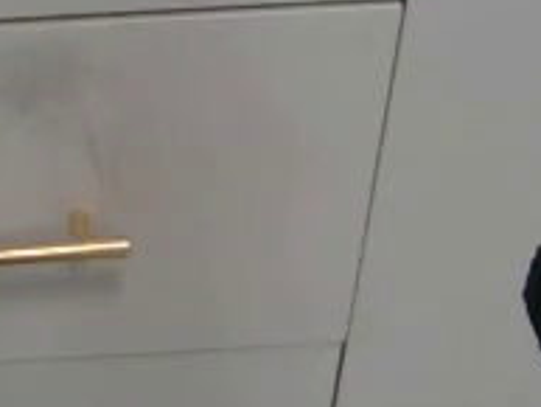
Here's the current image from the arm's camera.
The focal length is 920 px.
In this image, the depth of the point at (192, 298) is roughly 528 millimeters.
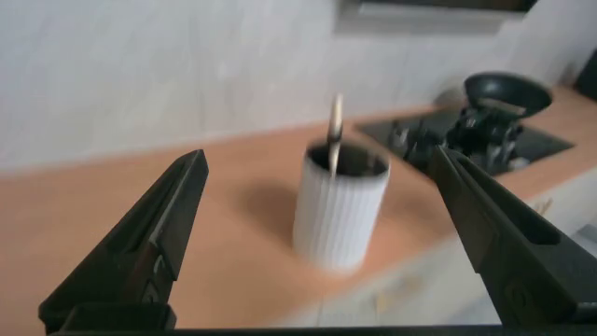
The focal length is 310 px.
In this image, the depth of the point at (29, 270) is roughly 459 millimeters.
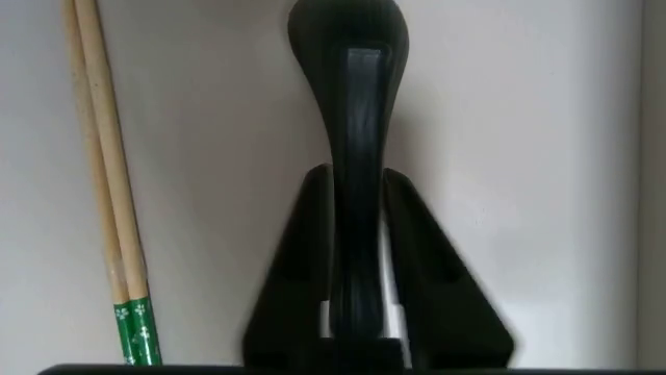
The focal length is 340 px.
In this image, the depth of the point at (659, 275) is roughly 146 millimeters.
